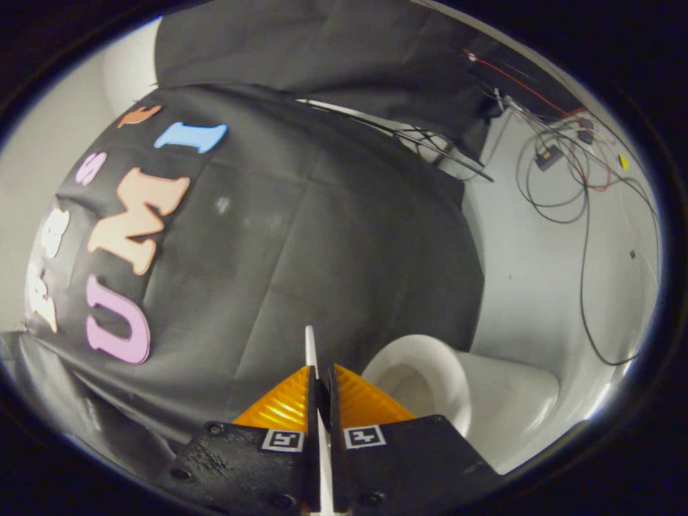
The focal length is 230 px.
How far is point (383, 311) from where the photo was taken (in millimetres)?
540

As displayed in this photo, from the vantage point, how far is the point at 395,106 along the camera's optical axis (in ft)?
2.646

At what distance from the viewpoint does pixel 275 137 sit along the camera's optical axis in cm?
57.6

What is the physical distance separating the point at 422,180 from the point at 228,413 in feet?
3.374

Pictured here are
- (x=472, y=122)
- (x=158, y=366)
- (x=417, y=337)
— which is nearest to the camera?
(x=417, y=337)

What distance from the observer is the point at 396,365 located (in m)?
0.274

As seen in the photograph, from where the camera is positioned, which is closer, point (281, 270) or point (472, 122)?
point (281, 270)

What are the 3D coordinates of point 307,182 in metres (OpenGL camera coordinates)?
(-0.093, 0.227, -0.568)

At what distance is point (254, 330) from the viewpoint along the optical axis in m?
0.480

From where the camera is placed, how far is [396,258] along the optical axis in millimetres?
580

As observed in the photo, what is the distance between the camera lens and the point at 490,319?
0.520 meters

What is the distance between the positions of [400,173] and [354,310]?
19.76 inches

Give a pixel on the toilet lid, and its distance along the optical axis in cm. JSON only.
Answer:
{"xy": [448, 373], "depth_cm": 17.6}

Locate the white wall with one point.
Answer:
(542,287)

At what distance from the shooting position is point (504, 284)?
1.707ft

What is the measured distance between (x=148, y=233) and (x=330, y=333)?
1.968ft

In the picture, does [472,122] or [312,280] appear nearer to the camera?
[312,280]

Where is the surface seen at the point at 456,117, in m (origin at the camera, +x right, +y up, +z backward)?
(0.558, 0.771, -0.795)

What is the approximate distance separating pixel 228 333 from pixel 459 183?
101.9cm
